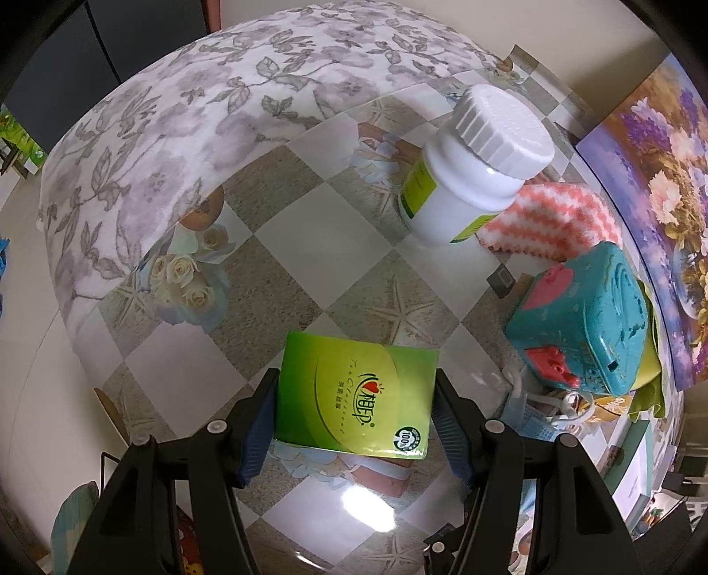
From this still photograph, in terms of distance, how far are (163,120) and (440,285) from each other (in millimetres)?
293

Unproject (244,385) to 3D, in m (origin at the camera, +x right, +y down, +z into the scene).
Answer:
(-0.064, 0.048, 0.145)

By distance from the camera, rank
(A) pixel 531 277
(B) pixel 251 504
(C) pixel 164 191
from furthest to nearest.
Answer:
1. (A) pixel 531 277
2. (C) pixel 164 191
3. (B) pixel 251 504

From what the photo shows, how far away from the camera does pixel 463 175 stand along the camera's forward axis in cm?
10.9

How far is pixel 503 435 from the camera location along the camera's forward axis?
0.067m

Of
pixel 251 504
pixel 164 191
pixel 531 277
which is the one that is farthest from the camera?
pixel 531 277

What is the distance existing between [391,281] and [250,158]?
0.454 feet

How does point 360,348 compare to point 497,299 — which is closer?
point 360,348

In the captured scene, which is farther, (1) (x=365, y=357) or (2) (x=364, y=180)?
(2) (x=364, y=180)

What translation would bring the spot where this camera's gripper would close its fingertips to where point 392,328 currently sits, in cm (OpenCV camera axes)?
(2.5, -2.0, 3.4)

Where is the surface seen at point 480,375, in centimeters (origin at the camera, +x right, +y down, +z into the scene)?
(8.9, 5.0, 16.8)

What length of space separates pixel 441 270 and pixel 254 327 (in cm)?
12.6

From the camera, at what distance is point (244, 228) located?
16.2 cm

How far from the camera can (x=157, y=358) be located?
0.139 m

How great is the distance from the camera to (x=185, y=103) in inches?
6.89

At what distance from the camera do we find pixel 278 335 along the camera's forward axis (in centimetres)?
15.4

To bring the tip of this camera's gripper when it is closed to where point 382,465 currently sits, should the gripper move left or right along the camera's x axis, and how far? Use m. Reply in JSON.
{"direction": "right", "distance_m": 0.019}

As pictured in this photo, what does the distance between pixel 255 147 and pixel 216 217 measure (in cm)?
6.6

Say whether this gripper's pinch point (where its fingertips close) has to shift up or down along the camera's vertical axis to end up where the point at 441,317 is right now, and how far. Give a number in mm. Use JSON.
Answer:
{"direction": "up", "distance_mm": 26}

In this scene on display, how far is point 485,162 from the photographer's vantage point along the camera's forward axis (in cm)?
9.8

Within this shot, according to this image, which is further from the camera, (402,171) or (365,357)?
(402,171)

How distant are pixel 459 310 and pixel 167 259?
0.661 feet

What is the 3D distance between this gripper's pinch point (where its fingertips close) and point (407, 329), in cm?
5.3

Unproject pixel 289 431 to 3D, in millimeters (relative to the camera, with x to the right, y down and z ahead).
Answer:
(-25, 51, 98)

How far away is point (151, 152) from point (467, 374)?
0.312 metres

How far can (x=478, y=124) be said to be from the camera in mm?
83

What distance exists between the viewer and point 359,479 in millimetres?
145
